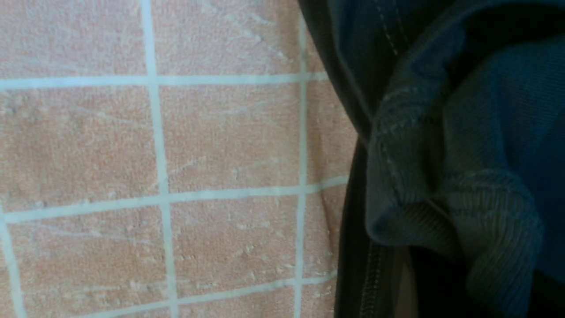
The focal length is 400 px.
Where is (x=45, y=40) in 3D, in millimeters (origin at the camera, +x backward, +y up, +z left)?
(-110, 34, 65)

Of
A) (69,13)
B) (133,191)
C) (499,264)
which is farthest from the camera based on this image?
(133,191)

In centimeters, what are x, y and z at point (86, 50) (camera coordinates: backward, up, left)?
(-11.3, 3.2, 5.6)

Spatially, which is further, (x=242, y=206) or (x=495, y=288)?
(x=242, y=206)

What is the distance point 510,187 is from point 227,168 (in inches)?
3.40

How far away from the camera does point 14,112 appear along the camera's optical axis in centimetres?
11.3

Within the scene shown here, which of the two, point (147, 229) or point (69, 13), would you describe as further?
point (147, 229)

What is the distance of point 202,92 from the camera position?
12.6 cm

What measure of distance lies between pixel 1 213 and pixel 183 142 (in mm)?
58

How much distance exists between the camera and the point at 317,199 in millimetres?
151

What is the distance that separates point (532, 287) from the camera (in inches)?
3.52

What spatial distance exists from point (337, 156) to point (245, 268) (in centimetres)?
5.5

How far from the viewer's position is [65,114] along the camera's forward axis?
117mm

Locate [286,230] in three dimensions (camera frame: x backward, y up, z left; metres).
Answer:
(-0.151, -0.025, -0.001)

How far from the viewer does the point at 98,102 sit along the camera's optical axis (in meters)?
0.119

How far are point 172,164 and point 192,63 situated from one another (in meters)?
0.033

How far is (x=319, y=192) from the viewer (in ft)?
0.492

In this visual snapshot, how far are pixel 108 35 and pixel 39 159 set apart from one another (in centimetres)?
4.2

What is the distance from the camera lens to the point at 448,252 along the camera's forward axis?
0.290 ft

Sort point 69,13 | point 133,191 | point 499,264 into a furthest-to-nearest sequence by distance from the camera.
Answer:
1. point 133,191
2. point 69,13
3. point 499,264

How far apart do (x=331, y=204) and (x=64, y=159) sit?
0.092 m

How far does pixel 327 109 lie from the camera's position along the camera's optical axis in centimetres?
14.0

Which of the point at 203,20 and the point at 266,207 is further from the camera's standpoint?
the point at 266,207
